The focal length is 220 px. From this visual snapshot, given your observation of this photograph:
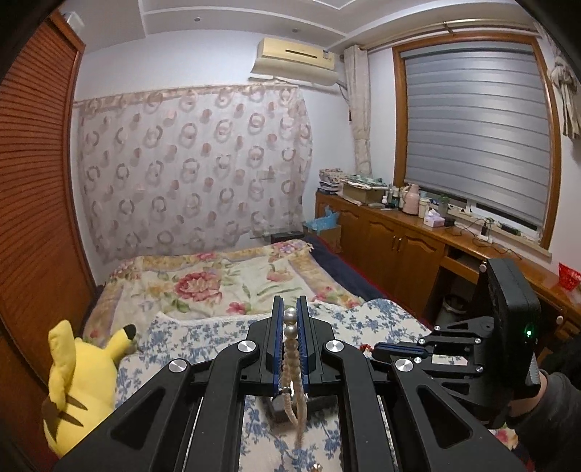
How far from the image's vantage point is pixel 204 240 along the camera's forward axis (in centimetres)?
206.0

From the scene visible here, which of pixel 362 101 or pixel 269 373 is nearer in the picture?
pixel 269 373

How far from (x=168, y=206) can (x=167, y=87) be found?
1.126 m

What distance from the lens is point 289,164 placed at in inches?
83.44

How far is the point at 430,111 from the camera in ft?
4.537

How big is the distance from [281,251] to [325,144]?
1.439 m

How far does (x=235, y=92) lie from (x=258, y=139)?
1.728 feet

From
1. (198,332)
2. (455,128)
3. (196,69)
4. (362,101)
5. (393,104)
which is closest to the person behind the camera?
(198,332)

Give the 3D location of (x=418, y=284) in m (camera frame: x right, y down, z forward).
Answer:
(0.903, 0.266, 1.375)

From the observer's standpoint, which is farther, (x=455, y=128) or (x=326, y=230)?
(x=326, y=230)

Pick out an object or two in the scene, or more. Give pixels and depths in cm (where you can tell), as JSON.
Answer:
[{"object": "white pearl necklace", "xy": [291, 349]}, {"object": "wooden wardrobe", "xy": [33, 203]}, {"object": "wooden cabinet", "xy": [407, 240], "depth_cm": 142.8}, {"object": "floral bedspread", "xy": [218, 283], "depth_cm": 112.6}, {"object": "yellow plush toy", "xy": [78, 381]}]

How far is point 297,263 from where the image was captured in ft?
4.421

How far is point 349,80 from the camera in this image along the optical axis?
1829 mm

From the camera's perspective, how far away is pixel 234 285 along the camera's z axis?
3.693ft

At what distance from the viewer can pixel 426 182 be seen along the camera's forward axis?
163.9cm

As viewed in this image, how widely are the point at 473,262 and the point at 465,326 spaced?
1.304 meters

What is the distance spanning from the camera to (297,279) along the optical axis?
1188 millimetres

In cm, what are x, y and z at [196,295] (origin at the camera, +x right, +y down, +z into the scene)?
(-46.2, 23.8, 101.4)
